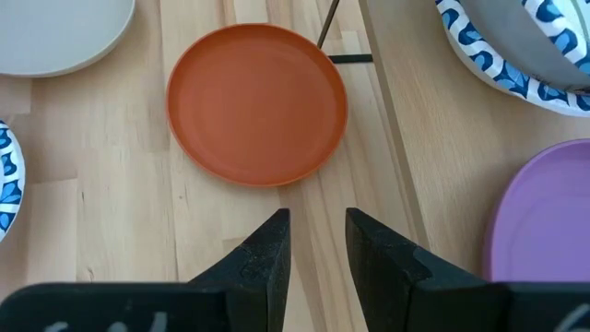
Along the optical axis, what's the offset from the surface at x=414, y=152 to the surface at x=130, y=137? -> 11.9cm
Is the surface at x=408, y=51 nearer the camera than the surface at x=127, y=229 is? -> Yes
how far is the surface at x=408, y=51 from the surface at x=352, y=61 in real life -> 17.4cm
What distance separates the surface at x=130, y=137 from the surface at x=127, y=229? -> 9.8cm
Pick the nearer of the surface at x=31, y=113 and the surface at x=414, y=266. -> The surface at x=414, y=266
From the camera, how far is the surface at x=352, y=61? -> 39.7cm
